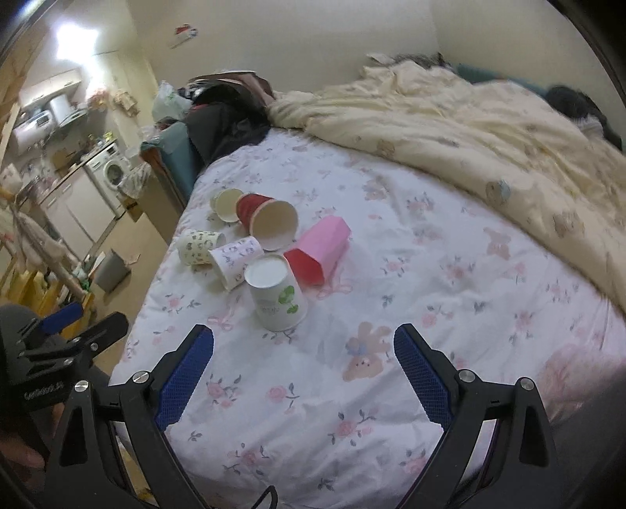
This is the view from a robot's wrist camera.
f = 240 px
lens-to-point at (143,317) distance: 13.3 inches
the point at (317,295) camera distance: 12.9 inches
range delta the point at (377,91) minus the point at (333,113): 10.1 inches
distance from camera to the point at (300,358): 10.6 inches
the point at (175,157) distance to camera: 22.5 inches
distance camera to the point at (259,457): 7.0 inches
